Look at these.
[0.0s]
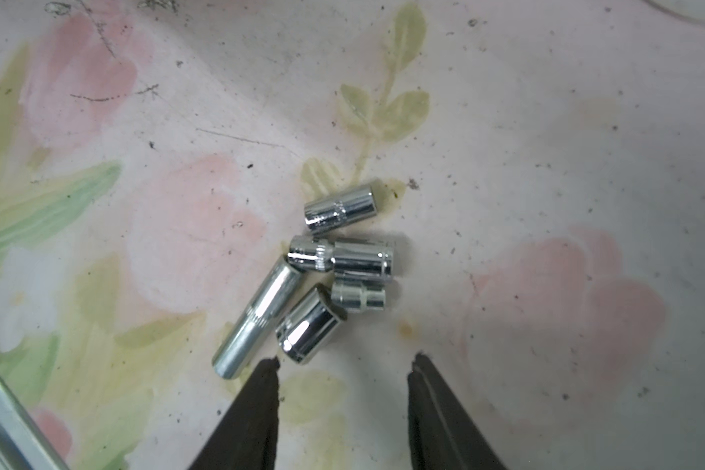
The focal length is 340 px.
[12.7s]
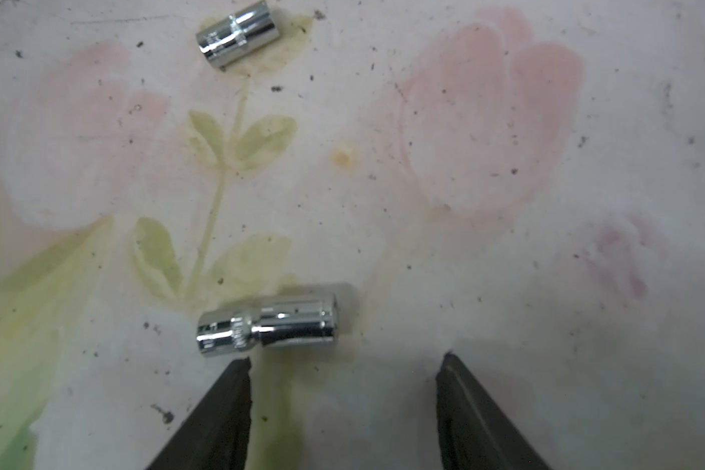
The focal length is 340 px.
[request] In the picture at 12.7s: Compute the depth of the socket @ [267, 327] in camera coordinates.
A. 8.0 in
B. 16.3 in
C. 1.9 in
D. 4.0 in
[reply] D.
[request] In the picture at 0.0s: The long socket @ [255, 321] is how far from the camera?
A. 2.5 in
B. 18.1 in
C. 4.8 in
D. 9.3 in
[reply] C.
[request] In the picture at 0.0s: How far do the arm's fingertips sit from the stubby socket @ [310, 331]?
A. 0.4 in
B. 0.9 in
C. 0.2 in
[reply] B.
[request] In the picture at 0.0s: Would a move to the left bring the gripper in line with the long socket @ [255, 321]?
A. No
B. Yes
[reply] B.
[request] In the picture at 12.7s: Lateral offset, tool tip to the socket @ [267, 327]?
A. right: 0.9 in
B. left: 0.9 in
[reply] B.
